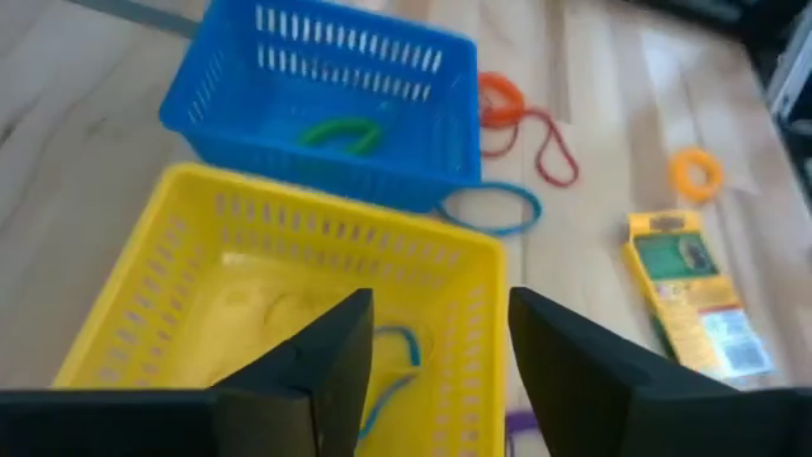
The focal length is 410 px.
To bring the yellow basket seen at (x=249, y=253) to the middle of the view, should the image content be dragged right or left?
Right

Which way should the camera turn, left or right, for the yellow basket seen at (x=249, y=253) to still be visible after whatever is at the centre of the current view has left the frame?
Left

